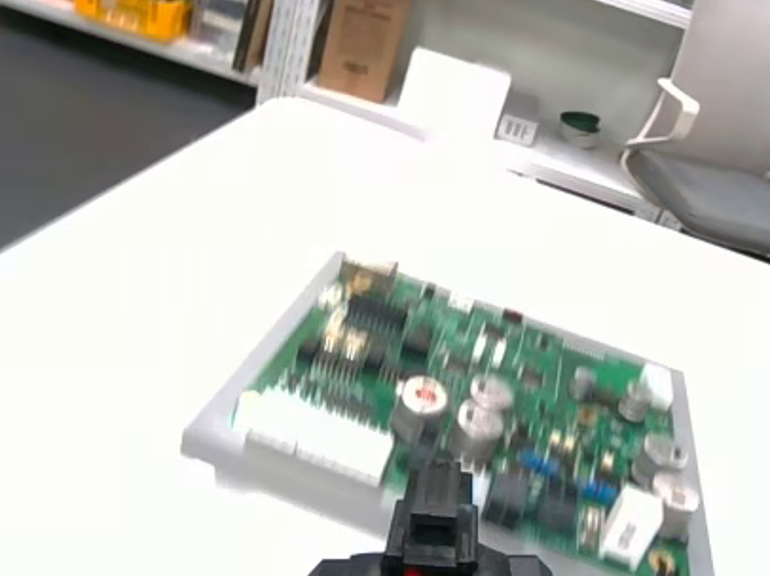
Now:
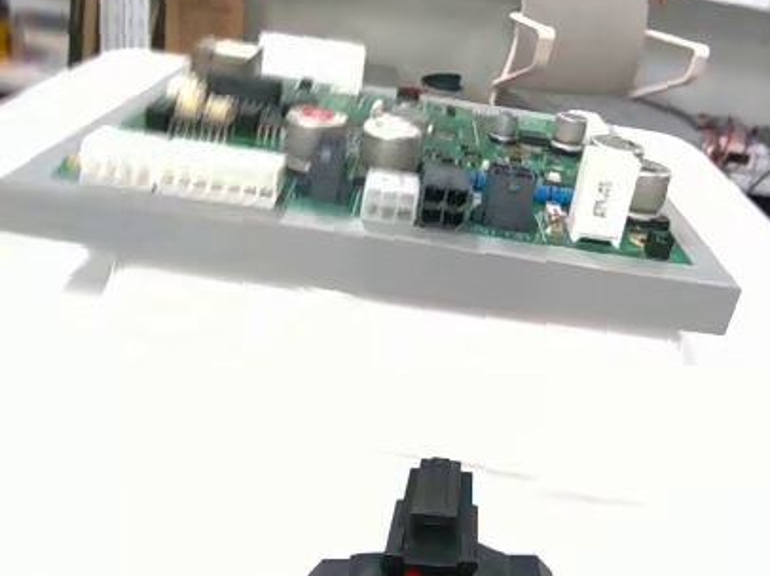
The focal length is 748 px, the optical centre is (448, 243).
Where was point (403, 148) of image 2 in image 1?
[483, 445]
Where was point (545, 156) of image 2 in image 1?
[609, 421]
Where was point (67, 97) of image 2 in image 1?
[230, 149]
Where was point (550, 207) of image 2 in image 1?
[590, 514]
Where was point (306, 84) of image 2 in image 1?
[429, 291]
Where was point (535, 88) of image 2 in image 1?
[670, 153]
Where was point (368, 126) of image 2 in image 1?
[462, 411]
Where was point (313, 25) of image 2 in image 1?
[466, 46]
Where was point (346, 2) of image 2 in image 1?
[501, 29]
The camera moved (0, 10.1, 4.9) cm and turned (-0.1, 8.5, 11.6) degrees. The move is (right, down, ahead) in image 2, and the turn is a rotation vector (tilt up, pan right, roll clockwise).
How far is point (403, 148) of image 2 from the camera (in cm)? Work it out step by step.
Match in image 1: (483, 445)
Lens distortion: small
Corrected for the turn = (483, 445) rotated by (0.1, -8.5, -11.6) degrees = (412, 444)
Disparity in y = 444 - 148 = 296 px
Pixels from centre = 444 - 243 = 201 px
Depth = (focal length · move down - pixels from centre · move ahead) / disparity = (748 · 10.1 - 201 · 4.9) / 296 = (7554.8 - 984.9) / 296 = 6569.9 / 296 = 22.2 cm
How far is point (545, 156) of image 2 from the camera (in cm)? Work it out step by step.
Match in image 1: (609, 421)
Lens distortion: small
Corrected for the turn = (609, 421) rotated by (0.1, -8.5, -11.6) degrees = (528, 391)
Disparity in y = 391 - 156 = 235 px
Pixels from centre = 391 - 243 = 148 px
Depth = (focal length · move down - pixels from centre · move ahead) / disparity = (748 · 10.1 - 148 · 4.9) / 235 = (7554.8 - 725.2) / 235 = 6829.6 / 235 = 29.1 cm
